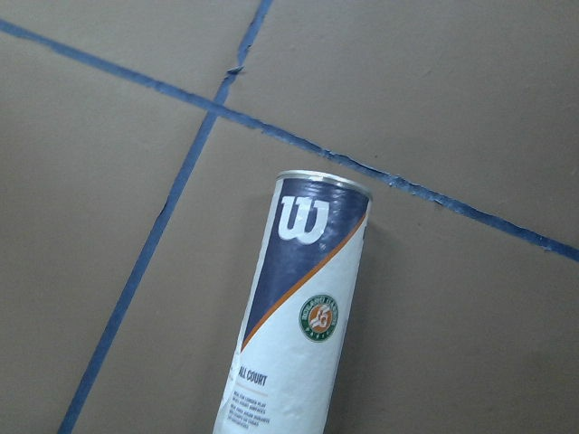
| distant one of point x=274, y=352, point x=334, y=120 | Point x=334, y=120. |
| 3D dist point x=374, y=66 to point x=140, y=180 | 23.3 centimeters. |
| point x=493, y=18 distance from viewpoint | 39.3 centimeters. |
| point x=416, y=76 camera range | 38.2 centimeters. |
